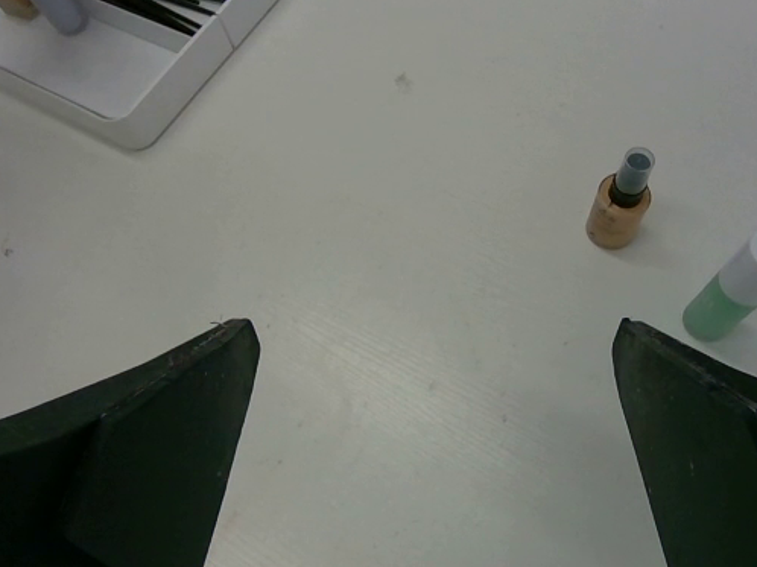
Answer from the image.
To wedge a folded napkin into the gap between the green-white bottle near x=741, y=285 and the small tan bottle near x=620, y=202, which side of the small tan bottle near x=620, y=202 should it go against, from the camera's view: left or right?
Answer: Right
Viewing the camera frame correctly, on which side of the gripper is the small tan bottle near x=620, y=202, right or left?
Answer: Right
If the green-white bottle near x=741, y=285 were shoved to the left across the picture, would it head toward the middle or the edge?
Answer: The middle
